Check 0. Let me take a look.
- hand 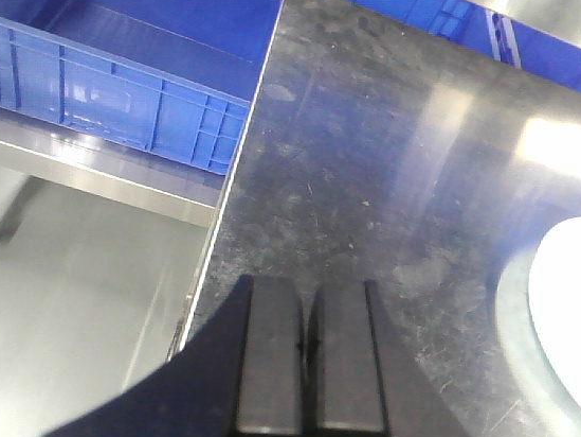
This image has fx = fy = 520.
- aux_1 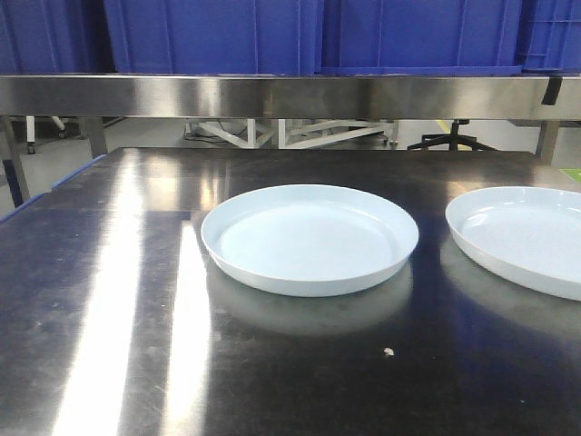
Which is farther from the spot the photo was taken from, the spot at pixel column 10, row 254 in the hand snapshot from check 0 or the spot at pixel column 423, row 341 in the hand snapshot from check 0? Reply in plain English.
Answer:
Looks like the spot at pixel column 10, row 254 in the hand snapshot from check 0.
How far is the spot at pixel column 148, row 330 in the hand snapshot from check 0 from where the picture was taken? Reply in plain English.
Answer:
1097 mm or so.
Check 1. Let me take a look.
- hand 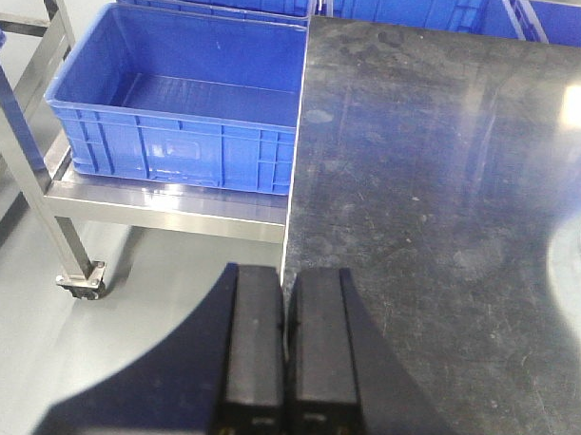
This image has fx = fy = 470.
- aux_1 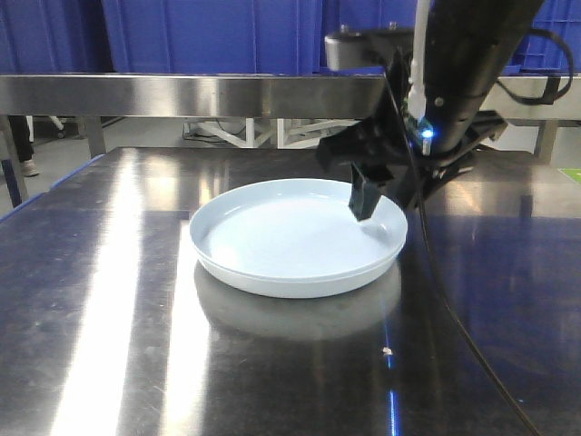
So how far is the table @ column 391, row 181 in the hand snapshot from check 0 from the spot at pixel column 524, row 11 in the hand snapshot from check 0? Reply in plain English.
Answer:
Straight line: 255 mm.
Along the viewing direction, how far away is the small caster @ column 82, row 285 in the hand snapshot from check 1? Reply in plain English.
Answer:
It's roughly 1065 mm from the lens.
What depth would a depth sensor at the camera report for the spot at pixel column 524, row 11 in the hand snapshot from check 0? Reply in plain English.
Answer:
Estimated at 498 mm.
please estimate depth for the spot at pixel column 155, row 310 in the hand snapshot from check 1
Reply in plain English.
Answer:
Close to 1142 mm.
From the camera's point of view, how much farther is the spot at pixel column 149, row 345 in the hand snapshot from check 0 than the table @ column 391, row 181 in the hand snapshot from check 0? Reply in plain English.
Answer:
698 mm more distance.
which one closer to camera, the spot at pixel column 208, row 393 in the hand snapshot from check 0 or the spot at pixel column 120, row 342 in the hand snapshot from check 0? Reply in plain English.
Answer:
The spot at pixel column 208, row 393 in the hand snapshot from check 0 is the nearer one.
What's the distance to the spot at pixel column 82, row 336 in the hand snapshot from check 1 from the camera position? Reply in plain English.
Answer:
That's 1084 mm.
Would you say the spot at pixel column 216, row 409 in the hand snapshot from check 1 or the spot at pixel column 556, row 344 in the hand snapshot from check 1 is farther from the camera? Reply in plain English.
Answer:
I'd go with the spot at pixel column 556, row 344 in the hand snapshot from check 1.
